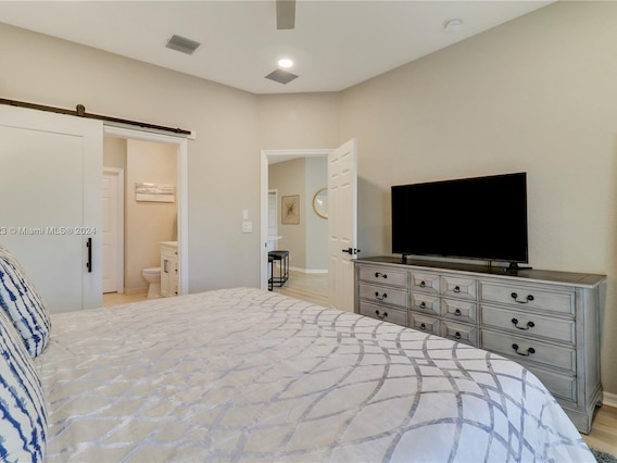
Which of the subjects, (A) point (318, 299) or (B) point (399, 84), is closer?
(B) point (399, 84)

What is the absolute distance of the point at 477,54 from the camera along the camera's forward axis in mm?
2850

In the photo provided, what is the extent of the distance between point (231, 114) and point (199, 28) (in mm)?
1206

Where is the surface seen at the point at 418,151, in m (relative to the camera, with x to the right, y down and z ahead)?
(1.12, -0.81, 3.30)

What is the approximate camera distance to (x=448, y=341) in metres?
1.26

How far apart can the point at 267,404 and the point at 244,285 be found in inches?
128

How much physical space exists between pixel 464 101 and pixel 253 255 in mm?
2820

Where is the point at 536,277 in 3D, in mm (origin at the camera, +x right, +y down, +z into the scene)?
(1469, 299, 2101)

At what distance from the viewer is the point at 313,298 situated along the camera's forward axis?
528 centimetres

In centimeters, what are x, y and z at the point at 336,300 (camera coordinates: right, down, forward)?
(32, 81, 379)

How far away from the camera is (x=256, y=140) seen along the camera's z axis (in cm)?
408

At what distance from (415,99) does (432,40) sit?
0.53 meters

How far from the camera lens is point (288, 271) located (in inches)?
295

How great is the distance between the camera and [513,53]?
2.64 metres

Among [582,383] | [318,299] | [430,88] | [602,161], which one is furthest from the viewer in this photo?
[318,299]

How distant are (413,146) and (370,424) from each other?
10.1ft

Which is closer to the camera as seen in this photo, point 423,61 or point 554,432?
point 554,432

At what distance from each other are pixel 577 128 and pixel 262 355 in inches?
106

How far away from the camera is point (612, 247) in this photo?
220cm

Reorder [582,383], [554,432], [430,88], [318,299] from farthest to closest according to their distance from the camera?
[318,299], [430,88], [582,383], [554,432]

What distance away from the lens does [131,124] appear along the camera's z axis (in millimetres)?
3107

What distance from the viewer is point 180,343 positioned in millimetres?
1266

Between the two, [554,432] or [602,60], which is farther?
[602,60]
